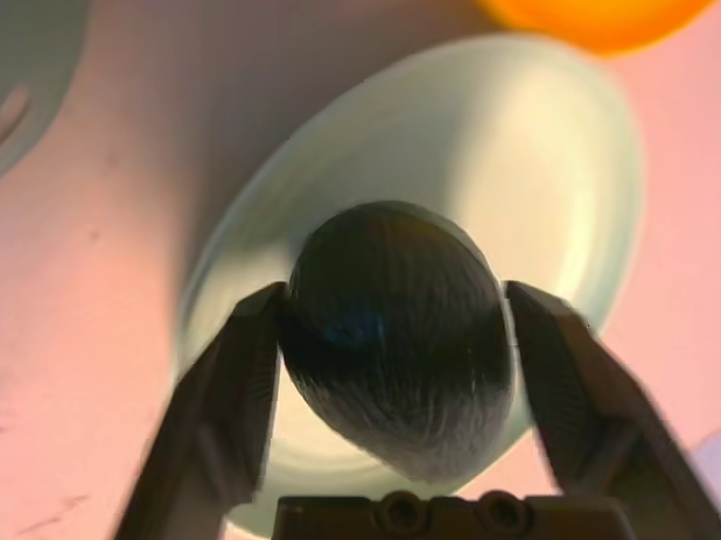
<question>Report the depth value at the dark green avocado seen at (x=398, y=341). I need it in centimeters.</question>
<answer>9.6 cm</answer>
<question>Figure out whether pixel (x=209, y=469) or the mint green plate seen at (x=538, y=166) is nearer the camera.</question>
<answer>Pixel (x=209, y=469)</answer>
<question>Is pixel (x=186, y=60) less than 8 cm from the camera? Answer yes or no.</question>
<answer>No</answer>
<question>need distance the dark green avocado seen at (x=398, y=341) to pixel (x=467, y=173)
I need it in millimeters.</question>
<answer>82 mm</answer>
